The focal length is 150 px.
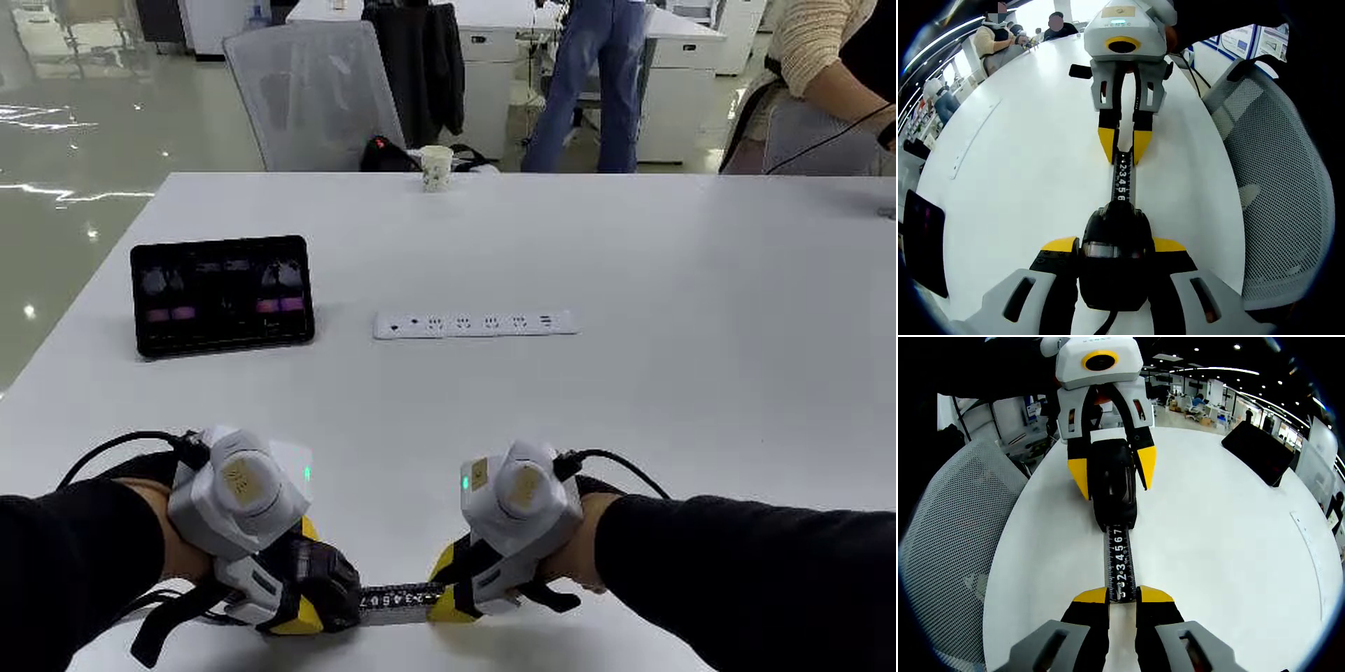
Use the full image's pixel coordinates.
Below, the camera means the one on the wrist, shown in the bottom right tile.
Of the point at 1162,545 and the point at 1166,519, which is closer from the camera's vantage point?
the point at 1162,545

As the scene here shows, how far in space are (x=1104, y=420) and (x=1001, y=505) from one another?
1074 mm

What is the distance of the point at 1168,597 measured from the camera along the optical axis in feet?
0.27

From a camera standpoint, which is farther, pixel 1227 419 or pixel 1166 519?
pixel 1227 419

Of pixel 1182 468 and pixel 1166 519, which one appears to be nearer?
pixel 1166 519

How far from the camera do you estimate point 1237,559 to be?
0.435 feet

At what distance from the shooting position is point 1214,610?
0.334ft

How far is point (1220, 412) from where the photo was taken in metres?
2.67

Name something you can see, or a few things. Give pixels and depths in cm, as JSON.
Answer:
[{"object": "black tape measure case", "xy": [1112, 487], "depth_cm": 13.8}, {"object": "numbered blade", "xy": [1120, 563], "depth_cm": 13.1}]

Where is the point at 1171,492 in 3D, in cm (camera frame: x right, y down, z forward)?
(7.2, -3.1, 21.3)

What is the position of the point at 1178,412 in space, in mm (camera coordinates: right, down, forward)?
(1686, -3106, 3544)

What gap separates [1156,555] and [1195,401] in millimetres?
4732

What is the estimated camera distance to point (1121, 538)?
150mm

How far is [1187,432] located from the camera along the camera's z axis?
0.43m

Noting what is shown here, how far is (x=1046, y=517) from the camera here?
0.19 meters

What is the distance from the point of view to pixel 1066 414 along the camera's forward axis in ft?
0.39

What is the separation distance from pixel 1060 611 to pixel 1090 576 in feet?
0.17

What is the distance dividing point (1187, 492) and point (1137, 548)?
0.12 meters
